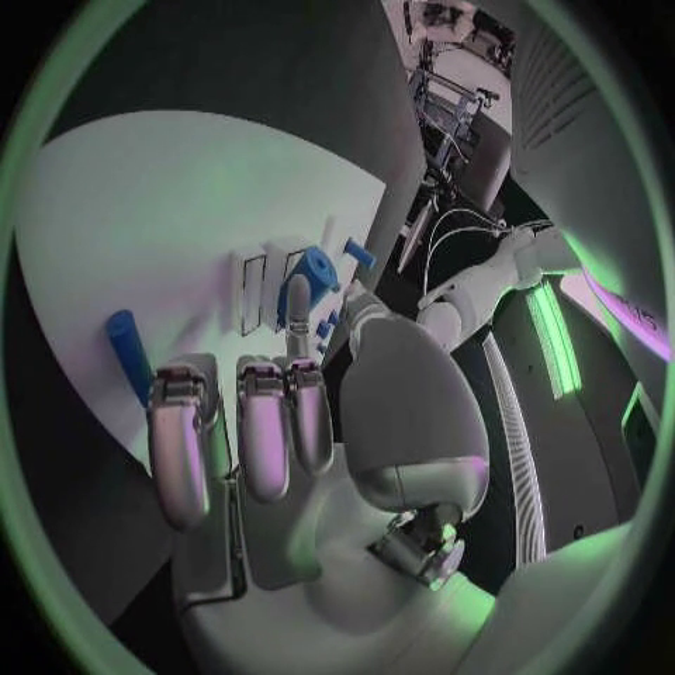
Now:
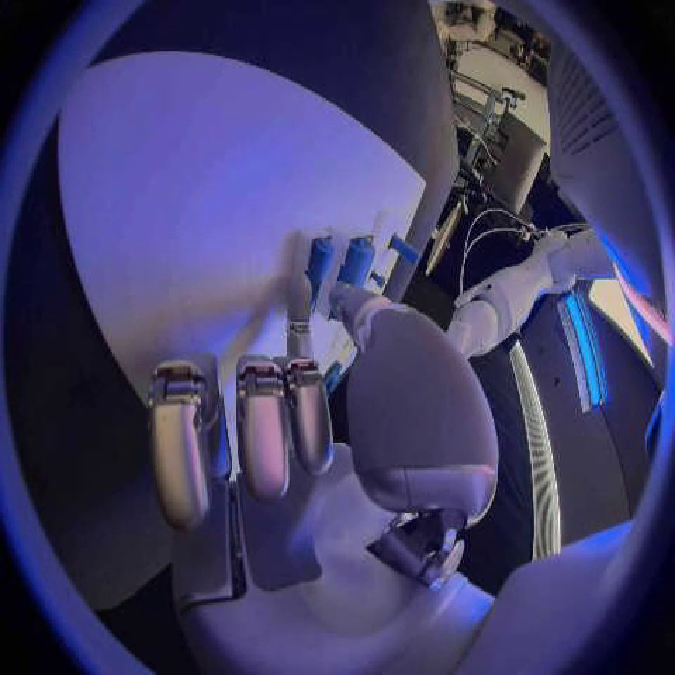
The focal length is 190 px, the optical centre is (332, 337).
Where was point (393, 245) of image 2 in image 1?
[348, 250]
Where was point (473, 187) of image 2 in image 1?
[441, 186]
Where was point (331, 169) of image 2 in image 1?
[265, 188]
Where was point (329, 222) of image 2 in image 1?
[269, 238]
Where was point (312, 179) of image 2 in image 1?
[244, 201]
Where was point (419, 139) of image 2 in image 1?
[374, 144]
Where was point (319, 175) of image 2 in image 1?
[252, 196]
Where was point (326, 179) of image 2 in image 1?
[261, 198]
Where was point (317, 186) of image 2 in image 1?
[250, 207]
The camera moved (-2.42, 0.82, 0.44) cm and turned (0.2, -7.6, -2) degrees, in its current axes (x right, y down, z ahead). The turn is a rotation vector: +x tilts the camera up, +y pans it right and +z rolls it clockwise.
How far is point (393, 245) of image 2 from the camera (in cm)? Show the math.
In image 1: (348, 250)
Lens distortion: too large to triangulate
Depth ≈ 22.8 cm
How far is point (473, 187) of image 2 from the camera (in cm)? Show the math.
In image 1: (441, 186)
Lens distortion: too large to triangulate
Depth ≈ 58.8 cm
